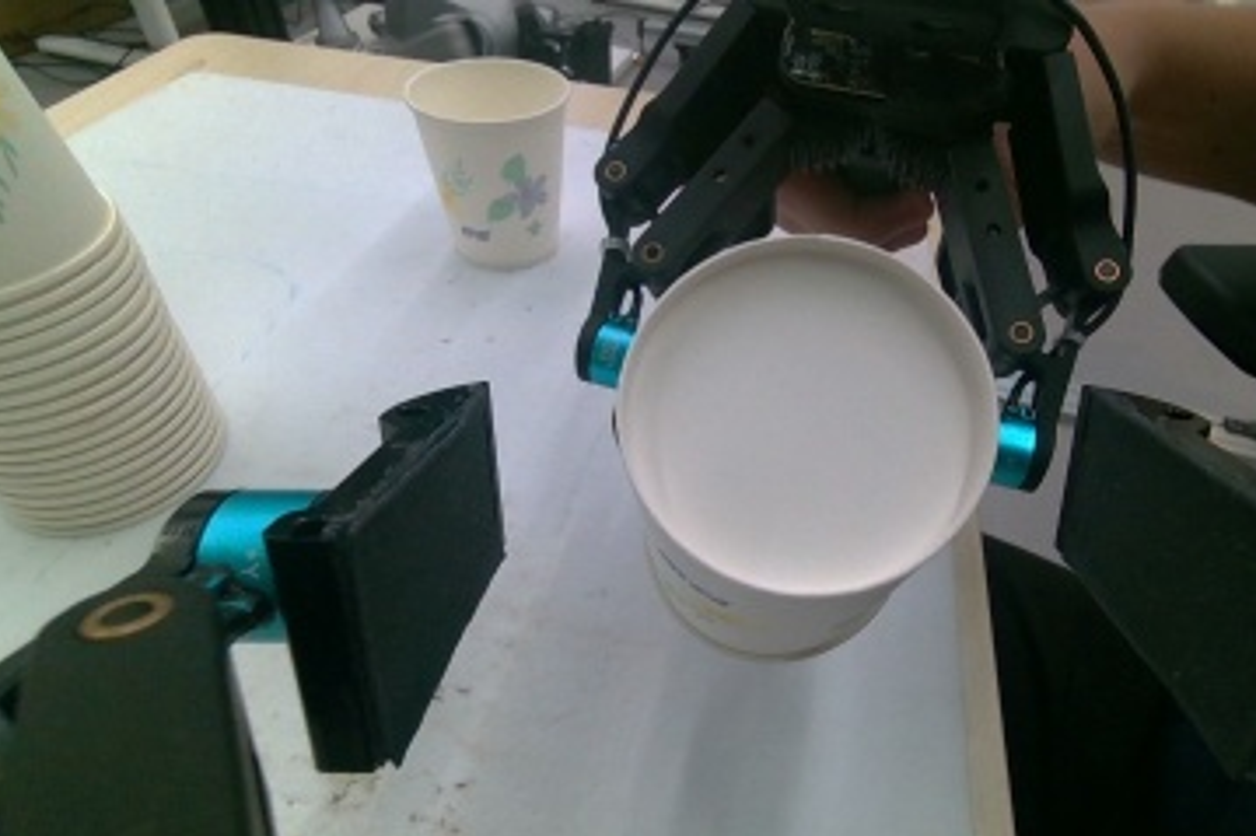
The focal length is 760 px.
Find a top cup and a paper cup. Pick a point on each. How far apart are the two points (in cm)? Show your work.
Top cup: at (40, 211), depth ≈ 20.2 cm
Paper cup: at (809, 393), depth ≈ 13.3 cm
Difference across the image ≈ 20.4 cm
Depth difference = 20.2 - 13.3 = 6.9 cm
Total distance = sqrt(difference across the image^2 + depth difference^2) = sqrt(20.4^2 + 6.9^2) = 21.5 cm
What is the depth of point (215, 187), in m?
0.414
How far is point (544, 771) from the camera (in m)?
0.216
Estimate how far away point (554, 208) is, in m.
0.373
